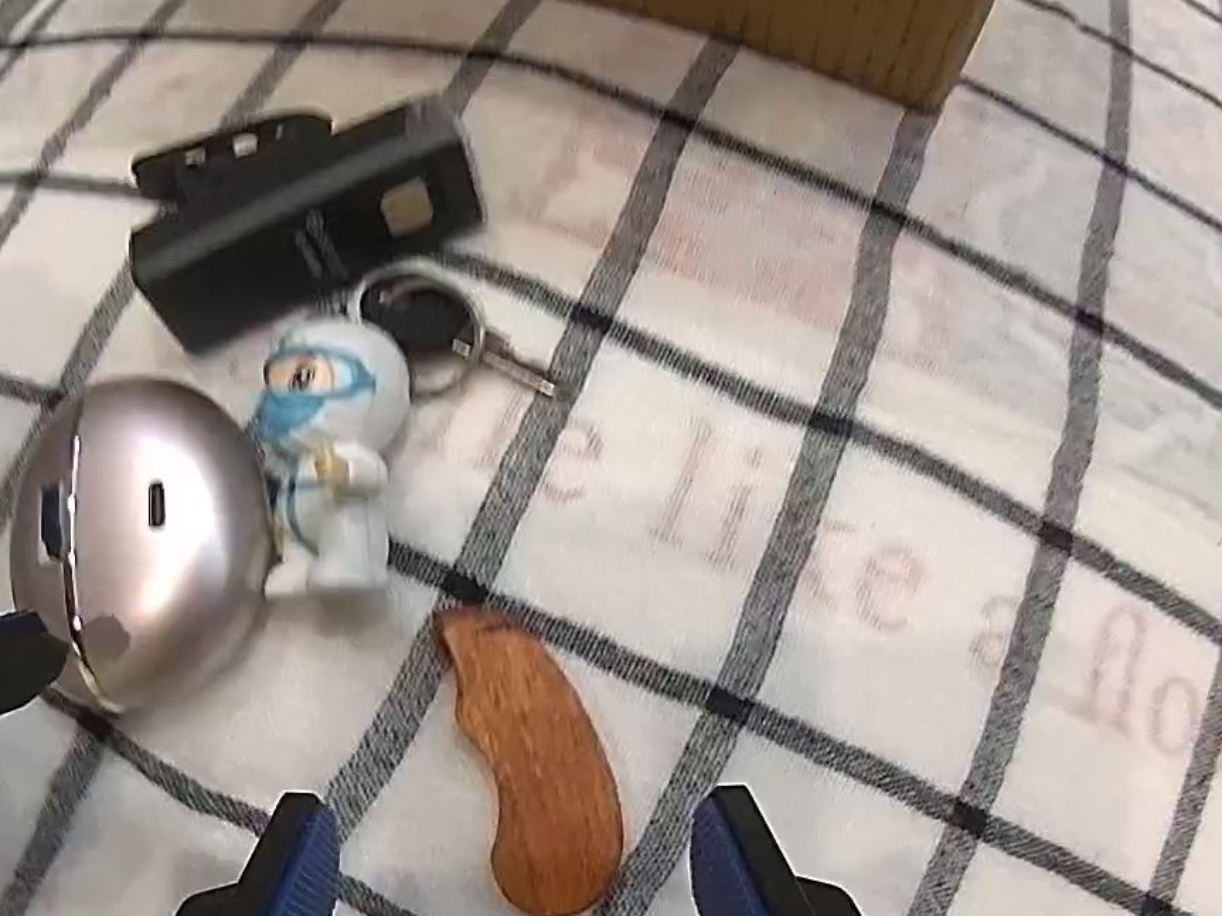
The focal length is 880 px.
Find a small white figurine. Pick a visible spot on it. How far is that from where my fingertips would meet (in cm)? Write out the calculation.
Where the fingertips would meet: at (517, 827), depth ≈ 12.9 cm
Small white figurine: at (336, 381), depth ≈ 14.1 cm
Forward = object depth - fingertip depth = 14.1 - 12.9 = 1.2 cm
Right of the fingertips ≈ -3.0 cm
Down from the fingertips ≈ -7.1 cm
Distance = √(forward² + right² + down²) = √(1.2² + (-3.0)² + (-7.1)²) = 7.8 cm
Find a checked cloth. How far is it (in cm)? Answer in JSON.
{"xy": [1099, 484], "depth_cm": 15.1}
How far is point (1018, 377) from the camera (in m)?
0.16
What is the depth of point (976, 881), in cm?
13.8
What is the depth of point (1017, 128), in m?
0.17
